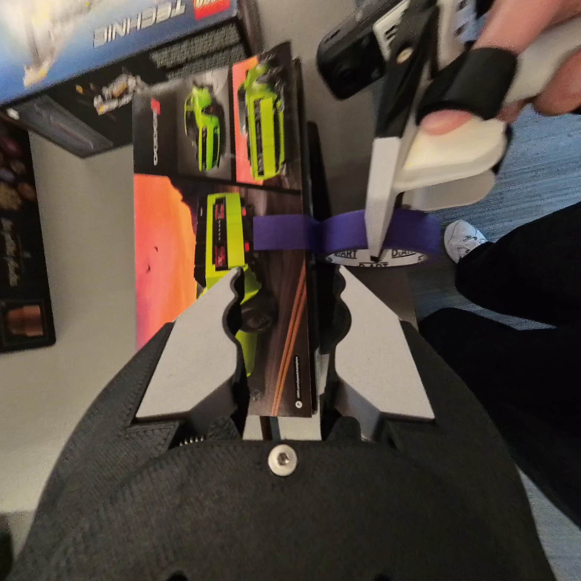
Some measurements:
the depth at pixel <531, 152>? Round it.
0.84 m.
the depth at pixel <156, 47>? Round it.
0.21 m.
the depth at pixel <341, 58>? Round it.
0.19 m.
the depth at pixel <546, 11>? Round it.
0.10 m.
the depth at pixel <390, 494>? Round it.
0.05 m.
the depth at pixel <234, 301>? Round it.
0.10 m.
